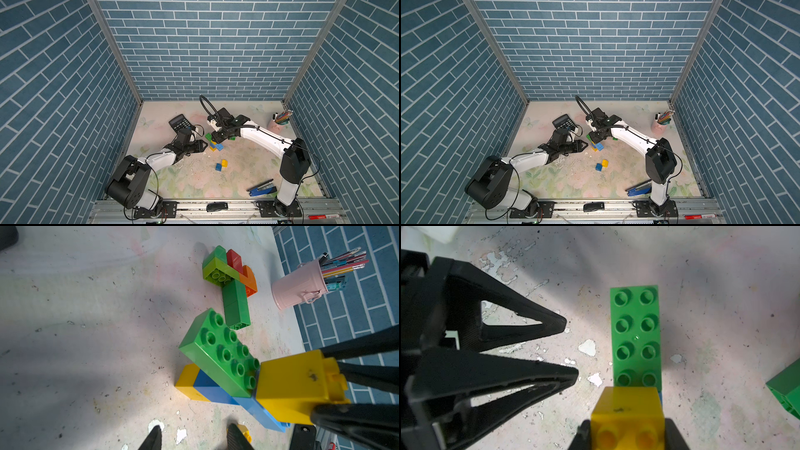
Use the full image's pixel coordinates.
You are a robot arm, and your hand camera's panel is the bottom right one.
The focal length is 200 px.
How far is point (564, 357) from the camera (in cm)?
23.9
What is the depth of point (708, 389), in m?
0.218
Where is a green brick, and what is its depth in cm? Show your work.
Position in the image: (635, 333)
Opposite edges: (611, 345), (660, 344)
Span in the image = √((660 − 611)² + (345 − 344)²) = 49 px
True span ≈ 3.1 cm
Depth = focal length × true span / span in the image = 200 × 3.1 / 49 = 12.7 cm
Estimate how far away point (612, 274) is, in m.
0.233
